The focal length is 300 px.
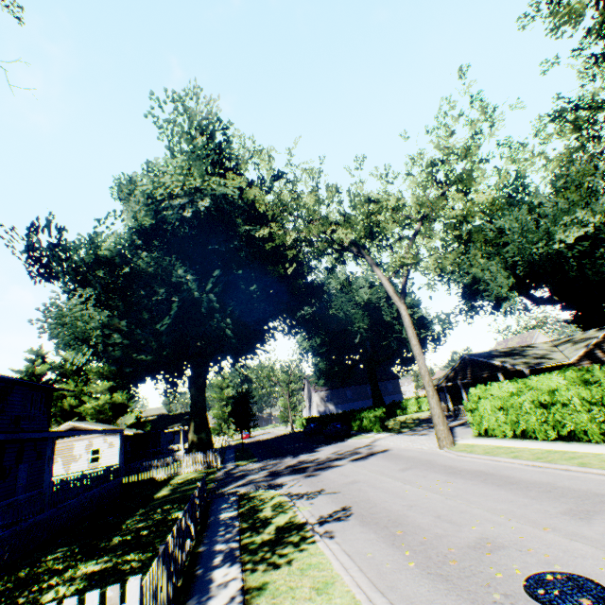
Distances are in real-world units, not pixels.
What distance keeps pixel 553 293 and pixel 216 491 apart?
38.3m

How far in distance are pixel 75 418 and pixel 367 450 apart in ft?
170

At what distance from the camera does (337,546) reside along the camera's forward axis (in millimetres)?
7738

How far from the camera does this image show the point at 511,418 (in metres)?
16.2

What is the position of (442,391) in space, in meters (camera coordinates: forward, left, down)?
(39.91, -18.52, 11.78)

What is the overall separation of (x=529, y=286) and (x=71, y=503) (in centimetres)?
4456

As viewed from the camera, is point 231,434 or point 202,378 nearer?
point 202,378

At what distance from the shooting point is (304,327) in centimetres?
4444

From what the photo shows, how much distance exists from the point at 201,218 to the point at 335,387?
163 ft

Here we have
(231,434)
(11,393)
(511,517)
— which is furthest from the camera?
(231,434)

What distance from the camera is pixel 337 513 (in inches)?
397

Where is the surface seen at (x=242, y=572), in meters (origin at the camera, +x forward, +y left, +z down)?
(7.07, 1.40, 6.31)

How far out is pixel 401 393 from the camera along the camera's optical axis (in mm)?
68375

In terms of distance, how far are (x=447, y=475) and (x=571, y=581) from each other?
25.4 feet

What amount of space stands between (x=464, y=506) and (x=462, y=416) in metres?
26.3

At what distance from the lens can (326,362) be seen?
200ft

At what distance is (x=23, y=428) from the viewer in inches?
779

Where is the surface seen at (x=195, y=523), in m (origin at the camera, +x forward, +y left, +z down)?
(10.41, 3.69, 7.59)

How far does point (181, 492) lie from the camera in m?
18.8

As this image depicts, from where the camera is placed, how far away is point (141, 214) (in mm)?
21906

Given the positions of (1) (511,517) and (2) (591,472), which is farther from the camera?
(2) (591,472)

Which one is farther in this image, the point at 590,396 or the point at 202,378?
the point at 202,378

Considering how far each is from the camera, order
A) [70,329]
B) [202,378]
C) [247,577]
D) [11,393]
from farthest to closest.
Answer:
1. [202,378]
2. [70,329]
3. [11,393]
4. [247,577]
